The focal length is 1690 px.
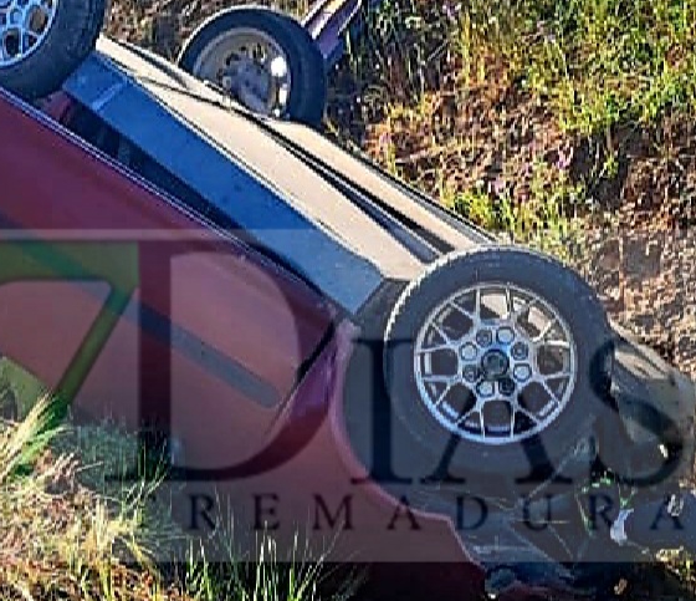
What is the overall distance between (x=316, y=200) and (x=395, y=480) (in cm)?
107

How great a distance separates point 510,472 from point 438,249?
0.98 metres

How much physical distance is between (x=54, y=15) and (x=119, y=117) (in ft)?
1.47

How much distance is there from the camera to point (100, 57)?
224 inches

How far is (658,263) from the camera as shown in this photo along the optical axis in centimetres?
679

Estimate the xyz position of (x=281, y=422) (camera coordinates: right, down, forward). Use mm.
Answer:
(-187, 343, 4757)

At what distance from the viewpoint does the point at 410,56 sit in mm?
8562

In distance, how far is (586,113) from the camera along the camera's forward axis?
24.1ft

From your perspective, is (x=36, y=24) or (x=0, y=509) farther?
(x=36, y=24)

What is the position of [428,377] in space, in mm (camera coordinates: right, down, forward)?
(216, 208, 4556)

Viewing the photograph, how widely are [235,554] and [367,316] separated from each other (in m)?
0.78

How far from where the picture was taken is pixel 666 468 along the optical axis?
193 inches

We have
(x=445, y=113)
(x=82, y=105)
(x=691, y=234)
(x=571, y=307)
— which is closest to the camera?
(x=571, y=307)

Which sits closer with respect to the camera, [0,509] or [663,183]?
[0,509]

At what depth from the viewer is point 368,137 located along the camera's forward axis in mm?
8372

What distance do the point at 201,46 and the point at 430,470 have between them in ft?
11.1

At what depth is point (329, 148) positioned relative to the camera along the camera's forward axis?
242 inches

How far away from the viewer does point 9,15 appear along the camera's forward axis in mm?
5754

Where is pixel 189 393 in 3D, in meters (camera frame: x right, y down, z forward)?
(-0.47, 0.28, 4.99)

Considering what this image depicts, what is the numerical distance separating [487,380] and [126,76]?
1791mm

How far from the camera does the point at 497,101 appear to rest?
7.93 meters

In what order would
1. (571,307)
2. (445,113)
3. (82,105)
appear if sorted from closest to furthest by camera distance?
(571,307) < (82,105) < (445,113)

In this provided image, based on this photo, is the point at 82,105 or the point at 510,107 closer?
the point at 82,105
